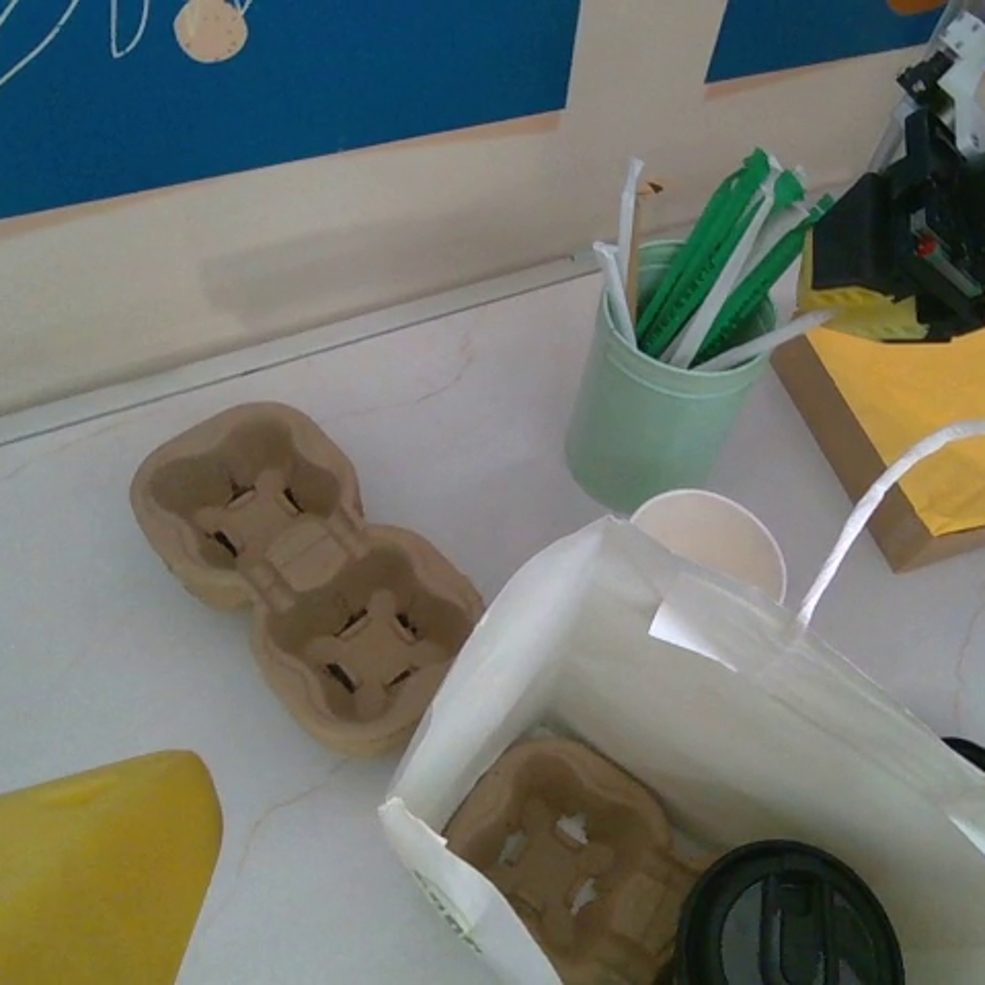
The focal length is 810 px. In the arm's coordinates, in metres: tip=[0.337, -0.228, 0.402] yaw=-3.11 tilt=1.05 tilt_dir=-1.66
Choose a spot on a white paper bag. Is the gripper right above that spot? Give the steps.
White paper bag: pixel (616, 645)
Where the gripper would land: (525, 917)
Gap right in the image: about 0.038 m
Gap up in the image: about 0.107 m
Image right, in the arm's axes = (cos(yaw), sin(yaw)) = (cos(-3.11), sin(-3.11)) = (-1.000, -0.032)
Image up, in the arm's axes = (-sin(yaw), cos(yaw)) = (0.032, -1.000)
Move = gap right * image right + gap up * image up = 0.038 * (-1.000, -0.032) + 0.107 * (0.032, -1.000) = (-0.035, -0.108) m
Goal = tip + move = (0.337, -0.228) + (-0.035, -0.108) = (0.302, -0.336) m
Length of the move = sqrt((-0.035)^2 + (-0.108)^2) = 0.114 m
Lined up (within 0.02 m)? 0.114 >= 0.02, so no
